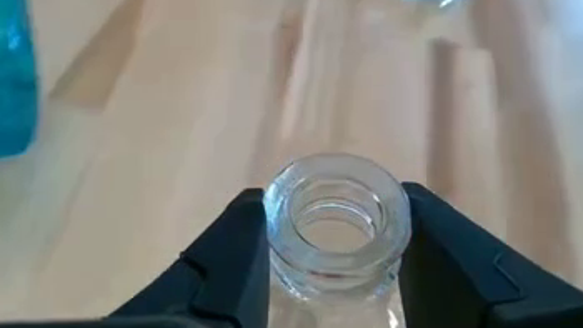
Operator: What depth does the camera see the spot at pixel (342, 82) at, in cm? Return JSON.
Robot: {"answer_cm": 33.3}
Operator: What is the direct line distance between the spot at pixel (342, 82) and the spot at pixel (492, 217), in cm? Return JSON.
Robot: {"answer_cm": 11.6}
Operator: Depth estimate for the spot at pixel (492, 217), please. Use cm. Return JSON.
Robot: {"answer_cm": 30.6}
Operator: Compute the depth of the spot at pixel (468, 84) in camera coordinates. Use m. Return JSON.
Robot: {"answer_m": 0.356}
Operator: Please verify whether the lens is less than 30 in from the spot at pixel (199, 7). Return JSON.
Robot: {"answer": true}
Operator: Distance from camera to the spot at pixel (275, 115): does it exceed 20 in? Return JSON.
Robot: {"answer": false}
